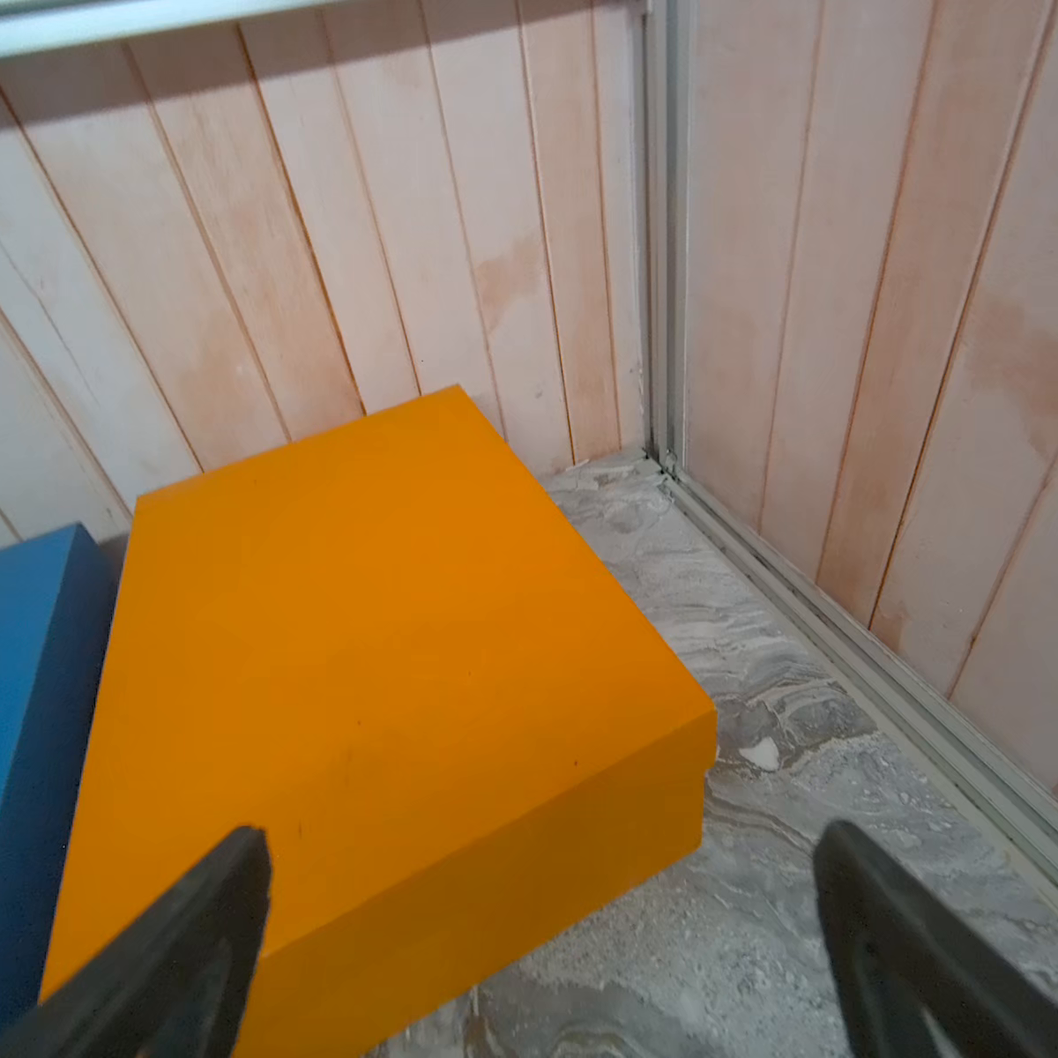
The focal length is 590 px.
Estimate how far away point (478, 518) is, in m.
0.363
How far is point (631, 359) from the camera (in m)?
0.587
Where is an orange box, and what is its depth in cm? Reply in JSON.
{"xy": [395, 681], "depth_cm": 28.0}
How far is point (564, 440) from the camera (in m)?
0.608
